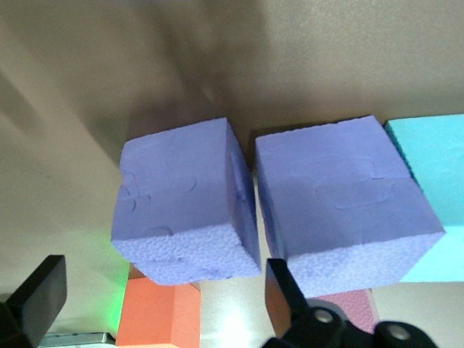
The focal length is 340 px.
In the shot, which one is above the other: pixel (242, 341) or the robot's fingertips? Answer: the robot's fingertips
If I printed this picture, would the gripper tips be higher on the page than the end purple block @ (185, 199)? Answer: no
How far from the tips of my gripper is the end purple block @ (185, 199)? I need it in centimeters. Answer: 4.3 centimeters
